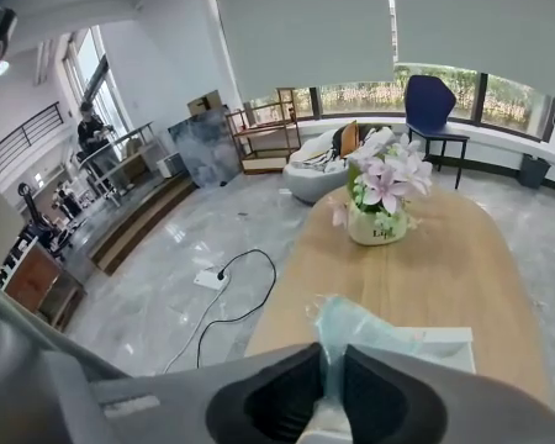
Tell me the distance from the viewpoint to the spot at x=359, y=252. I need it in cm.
approx. 35.1 centimetres
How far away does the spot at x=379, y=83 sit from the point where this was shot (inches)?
approx. 61.1 inches
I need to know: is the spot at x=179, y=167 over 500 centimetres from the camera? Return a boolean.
false
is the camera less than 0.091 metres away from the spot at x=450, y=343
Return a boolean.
false
